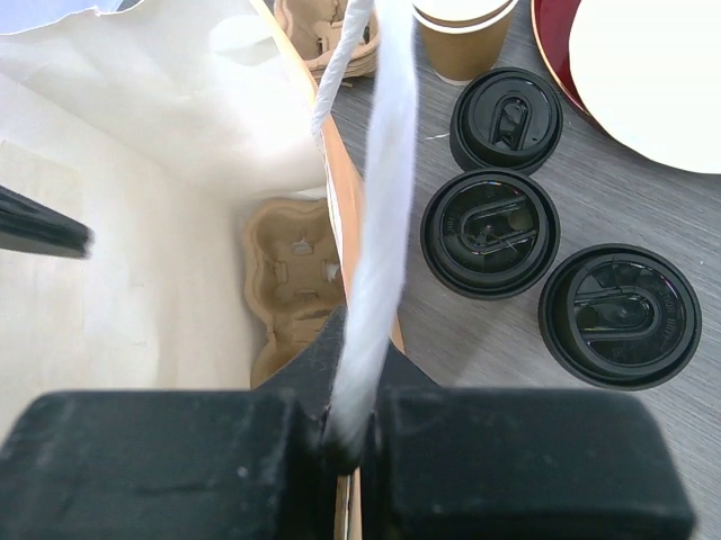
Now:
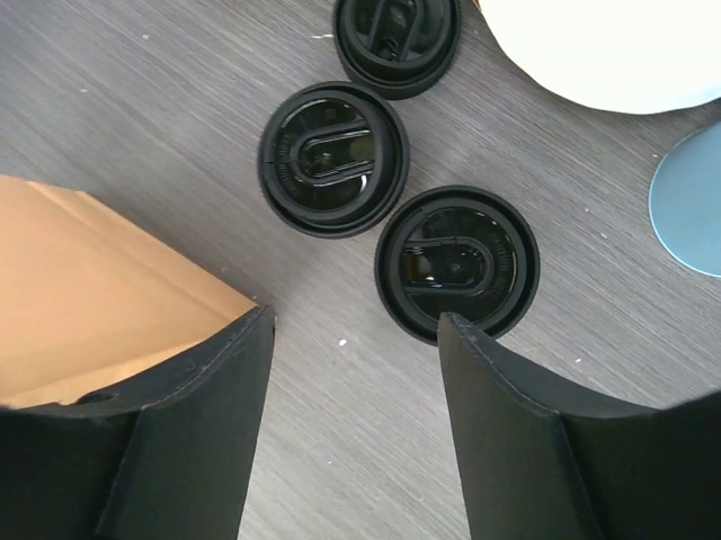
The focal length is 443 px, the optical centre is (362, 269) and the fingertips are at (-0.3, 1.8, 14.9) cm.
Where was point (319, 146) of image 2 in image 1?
[481, 220]
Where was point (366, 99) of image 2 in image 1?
[513, 180]
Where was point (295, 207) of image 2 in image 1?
[467, 273]
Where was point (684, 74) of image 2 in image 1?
out of view
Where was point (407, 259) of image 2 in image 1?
[576, 311]
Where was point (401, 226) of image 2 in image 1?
[570, 280]
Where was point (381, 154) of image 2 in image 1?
[544, 220]
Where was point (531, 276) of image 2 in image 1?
[696, 317]
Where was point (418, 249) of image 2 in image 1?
[585, 300]
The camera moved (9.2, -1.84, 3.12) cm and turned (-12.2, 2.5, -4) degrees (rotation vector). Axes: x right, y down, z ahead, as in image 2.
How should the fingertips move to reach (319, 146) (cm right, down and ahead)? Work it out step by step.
In image 1: (481, 220)
Lens distortion: small
Without the rotation = (481, 220) rotated by (12.2, -2.5, 4) degrees = (472, 130)
Parallax in x = 472 - 319 = 153 px
Pixels from centre = 472 - 362 = 110 px
Depth = (focal length · move right - pixels from centre · move ahead) / parallax = (443 · 9.2 - 110 · 3.12) / 153 = (4075.6 - 343.2) / 153 = 3732.4 / 153 = 24.4 cm
Right of the camera = (x - centre x) · depth / focal length = (319 - 362) · 24.4 / 443 = -2.4 cm
Down from the camera = (y - centre y) · depth / focal length = (146 - 269) · 24.4 / 443 = -6.8 cm
Offset = (right, down, depth) - fingertips = (-2.4, -6.8, 24.4) - (-0.3, 1.8, 14.9) = (-2.1, -8.6, 9.5) cm
Between the fingers? no
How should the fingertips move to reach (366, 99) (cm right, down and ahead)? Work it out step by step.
In image 1: (513, 180)
Lens distortion: small
Without the rotation = (513, 180) rotated by (12.2, -2.5, 4) degrees = (510, 89)
Parallax in x = 510 - 366 = 144 px
Pixels from centre = 510 - 362 = 148 px
Depth = (focal length · move right - pixels from centre · move ahead) / parallax = (443 · 9.2 - 148 · 3.12) / 144 = (4075.6 - 461.76) / 144 = 3613.84 / 144 = 25.1 cm
Right of the camera = (x - centre x) · depth / focal length = (366 - 362) · 25.1 / 443 = 0.2 cm
Down from the camera = (y - centre y) · depth / focal length = (99 - 269) · 25.1 / 443 = -9.6 cm
Offset = (right, down, depth) - fingertips = (0.2, -9.6, 25.1) - (-0.3, 1.8, 14.9) = (0.5, -11.4, 10.2) cm
Between the fingers? no
